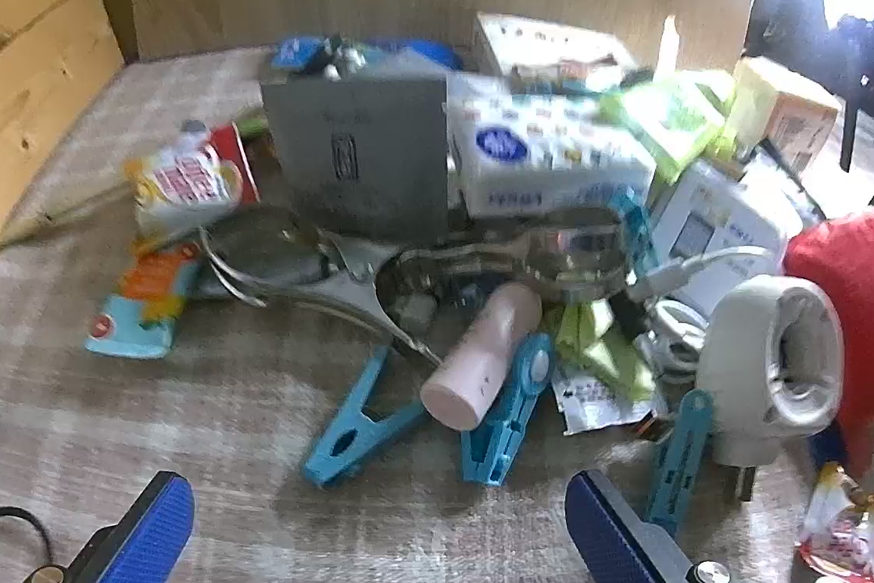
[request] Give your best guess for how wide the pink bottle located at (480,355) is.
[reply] 1.9 centimeters
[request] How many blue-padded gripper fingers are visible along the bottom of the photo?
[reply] Two blue-padded gripper fingers are visible.
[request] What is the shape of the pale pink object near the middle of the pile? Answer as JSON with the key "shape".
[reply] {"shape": "cylinder"}
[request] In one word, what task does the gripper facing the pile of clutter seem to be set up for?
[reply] Picking
